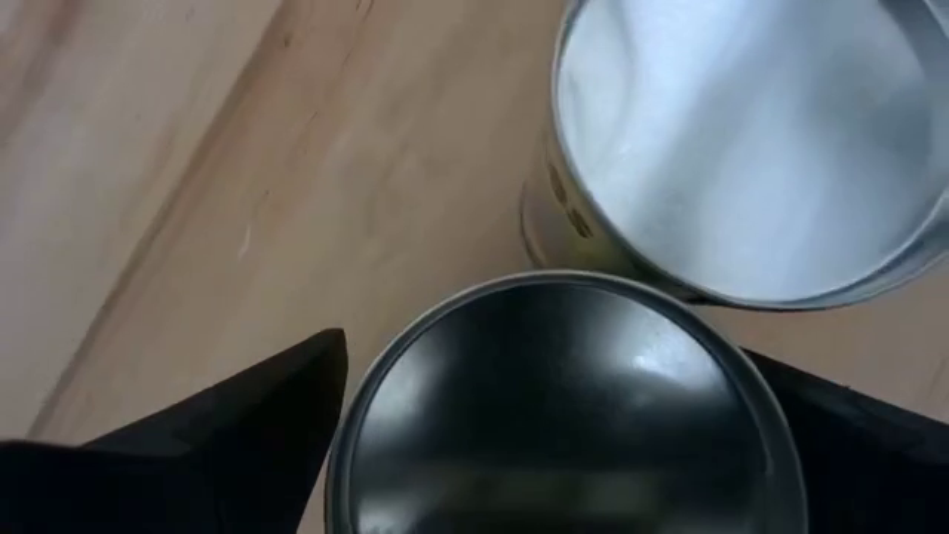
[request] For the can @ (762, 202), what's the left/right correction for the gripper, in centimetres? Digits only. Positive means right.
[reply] 3.9
